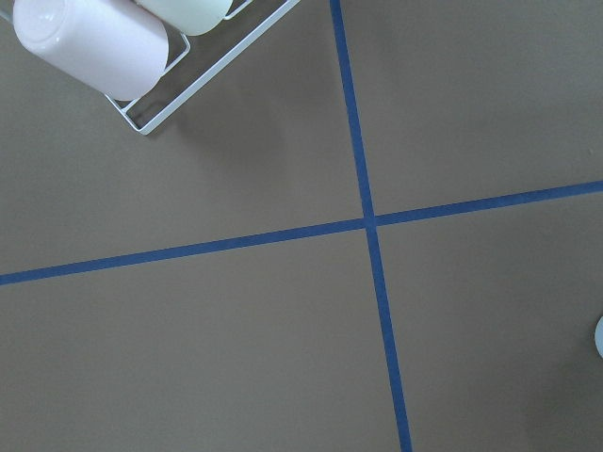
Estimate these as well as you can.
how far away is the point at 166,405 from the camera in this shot ~0.413 metres
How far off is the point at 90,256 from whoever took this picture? ~0.429 metres
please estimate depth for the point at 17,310 ~0.432 metres
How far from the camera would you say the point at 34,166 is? ~0.440 metres
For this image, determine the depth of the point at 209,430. ~0.408 metres
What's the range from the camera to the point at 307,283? ~0.409 metres
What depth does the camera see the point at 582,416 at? ~0.381 metres
